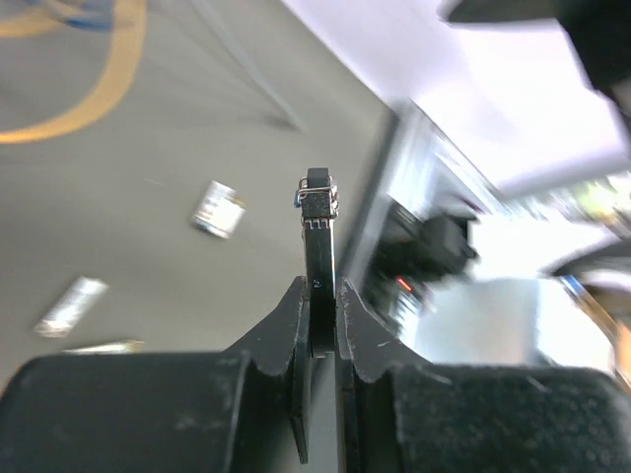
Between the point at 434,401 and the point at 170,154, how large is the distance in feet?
1.39

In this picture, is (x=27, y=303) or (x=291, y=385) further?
(x=27, y=303)

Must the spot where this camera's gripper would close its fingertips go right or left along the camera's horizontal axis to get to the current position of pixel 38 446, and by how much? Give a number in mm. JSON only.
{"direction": "left", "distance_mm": 23}

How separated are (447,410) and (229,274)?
40.9 centimetres

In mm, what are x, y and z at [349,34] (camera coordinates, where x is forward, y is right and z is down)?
(610, 46, -322)

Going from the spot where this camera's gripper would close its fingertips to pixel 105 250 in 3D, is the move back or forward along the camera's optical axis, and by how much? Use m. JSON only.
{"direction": "forward", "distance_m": 0.204}

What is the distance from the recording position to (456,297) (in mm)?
679

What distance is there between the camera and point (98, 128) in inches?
14.49

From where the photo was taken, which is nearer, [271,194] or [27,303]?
[27,303]

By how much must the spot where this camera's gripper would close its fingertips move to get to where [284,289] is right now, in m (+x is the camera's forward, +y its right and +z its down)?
(0.315, -0.044, 0.044)

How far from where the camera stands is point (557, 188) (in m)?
0.79

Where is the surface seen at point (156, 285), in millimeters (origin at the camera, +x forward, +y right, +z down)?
(375, -161, 47)

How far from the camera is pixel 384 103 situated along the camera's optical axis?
0.65 meters

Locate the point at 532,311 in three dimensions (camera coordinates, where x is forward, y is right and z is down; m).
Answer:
(0.843, 0.468, 0.165)

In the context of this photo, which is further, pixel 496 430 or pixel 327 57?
pixel 327 57

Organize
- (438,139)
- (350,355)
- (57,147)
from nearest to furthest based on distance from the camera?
(350,355) < (57,147) < (438,139)

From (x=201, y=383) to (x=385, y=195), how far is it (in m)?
0.58

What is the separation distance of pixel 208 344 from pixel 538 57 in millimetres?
598

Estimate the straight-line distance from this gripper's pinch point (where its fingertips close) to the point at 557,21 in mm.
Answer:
156

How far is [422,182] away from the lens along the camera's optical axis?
2.208 feet

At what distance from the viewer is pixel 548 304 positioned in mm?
889

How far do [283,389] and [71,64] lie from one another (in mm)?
424

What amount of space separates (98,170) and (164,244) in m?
0.09

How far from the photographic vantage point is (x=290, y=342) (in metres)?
0.09

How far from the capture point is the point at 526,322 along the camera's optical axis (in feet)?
2.68

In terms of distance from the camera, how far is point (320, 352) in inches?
4.74

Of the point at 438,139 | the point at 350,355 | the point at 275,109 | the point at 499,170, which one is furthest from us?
the point at 499,170
